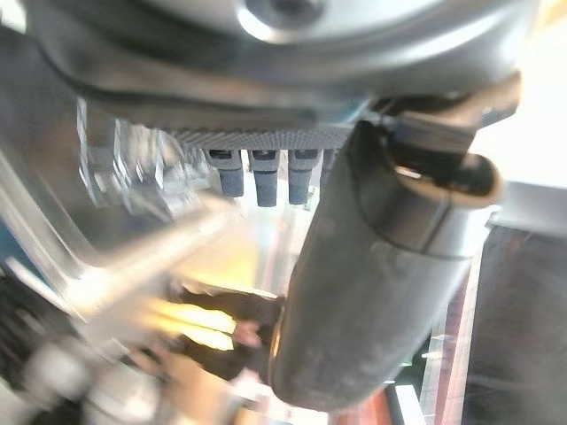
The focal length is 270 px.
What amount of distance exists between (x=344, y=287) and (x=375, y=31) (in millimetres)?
50

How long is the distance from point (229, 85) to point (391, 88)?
3.1cm

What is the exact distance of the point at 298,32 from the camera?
4.4cm

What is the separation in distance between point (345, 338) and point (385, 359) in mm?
11

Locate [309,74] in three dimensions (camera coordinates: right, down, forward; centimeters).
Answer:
(0.2, -2.9, 5.2)

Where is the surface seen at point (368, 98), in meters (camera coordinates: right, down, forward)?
(0.015, -0.026, 0.055)

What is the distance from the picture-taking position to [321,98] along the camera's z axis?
0.057 m

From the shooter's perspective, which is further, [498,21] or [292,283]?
[292,283]

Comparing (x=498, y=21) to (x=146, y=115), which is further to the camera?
(x=146, y=115)

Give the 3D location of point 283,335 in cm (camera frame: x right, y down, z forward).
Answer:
(-0.5, 3.8, 9.2)

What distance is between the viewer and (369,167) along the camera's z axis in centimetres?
5.1

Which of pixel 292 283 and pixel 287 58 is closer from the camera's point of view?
pixel 287 58

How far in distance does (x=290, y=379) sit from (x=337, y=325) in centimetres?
3.6

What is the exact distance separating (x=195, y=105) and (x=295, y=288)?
0.173ft

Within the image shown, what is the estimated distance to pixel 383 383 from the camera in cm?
8.3

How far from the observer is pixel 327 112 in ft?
0.199

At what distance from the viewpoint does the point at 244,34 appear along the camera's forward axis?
1.74 inches

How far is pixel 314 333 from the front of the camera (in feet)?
0.258

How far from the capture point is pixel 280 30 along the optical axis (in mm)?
44

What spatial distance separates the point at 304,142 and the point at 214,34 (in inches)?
1.44

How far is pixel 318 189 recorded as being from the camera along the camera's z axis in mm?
141
